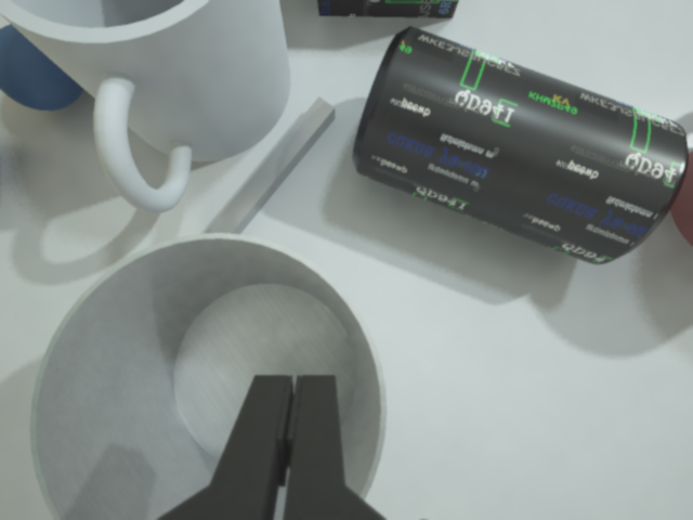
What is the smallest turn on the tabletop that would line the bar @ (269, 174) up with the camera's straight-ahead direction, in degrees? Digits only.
37

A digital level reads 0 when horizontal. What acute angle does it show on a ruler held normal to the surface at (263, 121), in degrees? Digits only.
2

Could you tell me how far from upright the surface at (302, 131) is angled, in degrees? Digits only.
90

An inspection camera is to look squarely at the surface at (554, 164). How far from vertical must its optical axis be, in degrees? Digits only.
26

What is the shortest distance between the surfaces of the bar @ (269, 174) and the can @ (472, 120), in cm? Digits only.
2.1

